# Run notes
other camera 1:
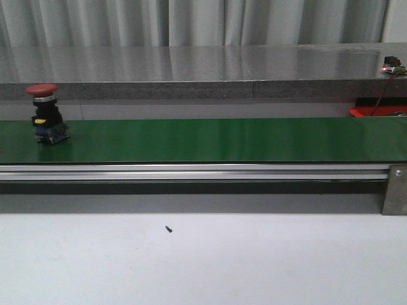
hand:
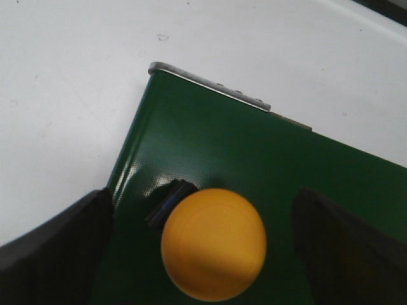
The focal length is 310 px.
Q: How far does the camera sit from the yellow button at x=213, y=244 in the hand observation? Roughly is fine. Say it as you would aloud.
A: twelve centimetres
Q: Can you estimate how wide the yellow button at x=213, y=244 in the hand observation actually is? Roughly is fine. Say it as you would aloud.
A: four centimetres
